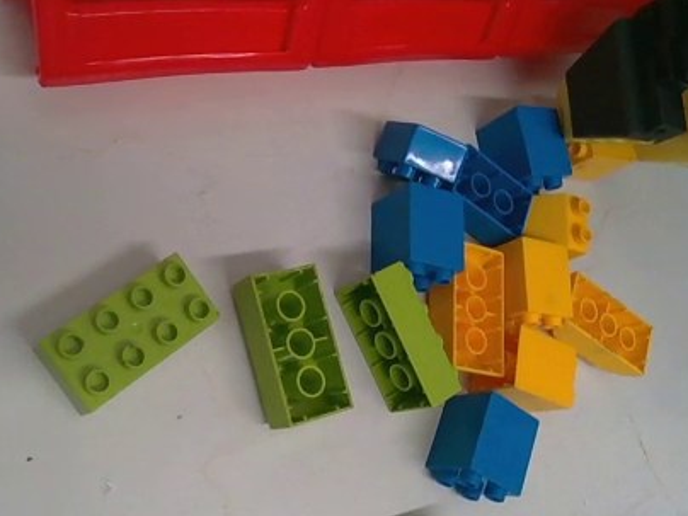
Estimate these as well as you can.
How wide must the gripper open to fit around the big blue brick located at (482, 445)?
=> 4.3cm
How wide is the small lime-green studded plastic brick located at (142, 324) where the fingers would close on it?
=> 3.1cm
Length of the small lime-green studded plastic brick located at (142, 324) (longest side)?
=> 6.5cm
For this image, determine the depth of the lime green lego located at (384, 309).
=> 29.3cm
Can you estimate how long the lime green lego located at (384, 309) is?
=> 6.1cm
